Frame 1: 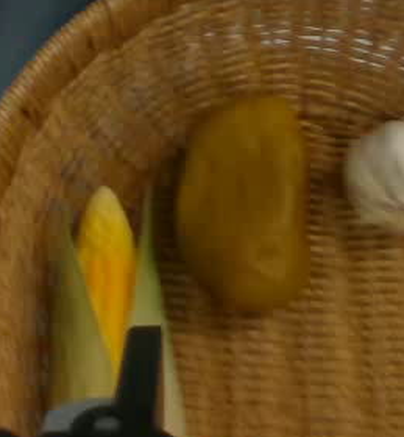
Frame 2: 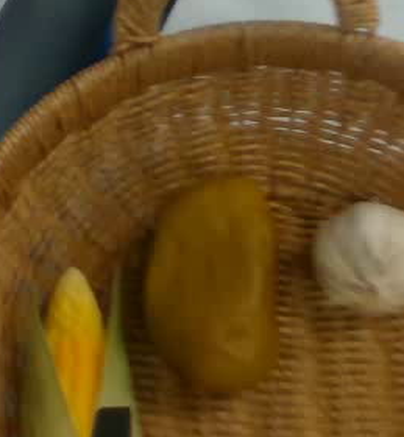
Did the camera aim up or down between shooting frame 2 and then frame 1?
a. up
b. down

b

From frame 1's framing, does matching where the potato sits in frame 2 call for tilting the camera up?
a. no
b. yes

b

